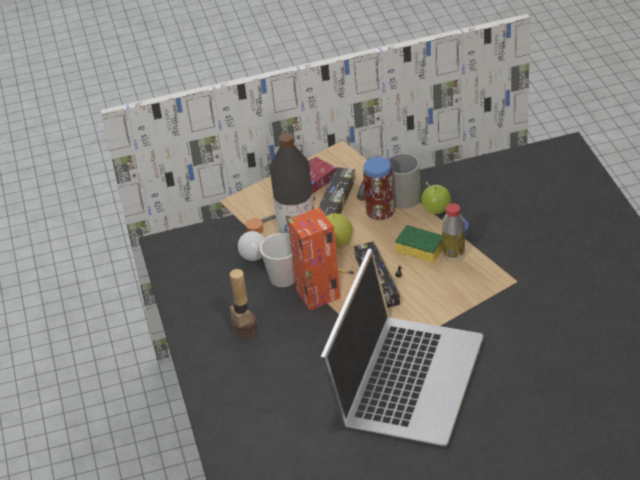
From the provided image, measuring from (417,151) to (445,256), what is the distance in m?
0.732

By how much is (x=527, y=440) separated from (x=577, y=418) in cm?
11.5

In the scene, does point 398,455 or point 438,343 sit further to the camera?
point 438,343

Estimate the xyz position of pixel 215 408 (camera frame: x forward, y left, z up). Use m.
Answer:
(2.867, 0.214, -0.344)

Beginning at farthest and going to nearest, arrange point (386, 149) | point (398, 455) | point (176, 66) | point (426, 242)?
point (176, 66) > point (386, 149) > point (426, 242) > point (398, 455)

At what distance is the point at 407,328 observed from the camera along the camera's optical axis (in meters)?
2.977

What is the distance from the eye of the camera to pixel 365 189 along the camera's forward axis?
3.220 metres

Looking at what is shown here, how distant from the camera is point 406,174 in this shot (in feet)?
10.568

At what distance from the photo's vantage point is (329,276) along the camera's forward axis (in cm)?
302.2

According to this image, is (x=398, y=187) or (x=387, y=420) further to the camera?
(x=398, y=187)

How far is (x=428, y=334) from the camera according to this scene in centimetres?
295.7

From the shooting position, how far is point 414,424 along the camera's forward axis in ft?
9.108

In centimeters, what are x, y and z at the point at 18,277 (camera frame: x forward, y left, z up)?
(437.8, 94.1, -11.7)

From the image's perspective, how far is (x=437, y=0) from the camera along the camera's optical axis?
5387 mm

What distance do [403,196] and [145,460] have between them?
3.586 feet

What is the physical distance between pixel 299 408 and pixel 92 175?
82.63 inches

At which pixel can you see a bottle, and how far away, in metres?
(290, 182), 3.045 metres

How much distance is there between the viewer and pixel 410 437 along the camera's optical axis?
2752 mm

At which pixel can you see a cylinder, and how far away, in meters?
[238,287], 2.927 meters
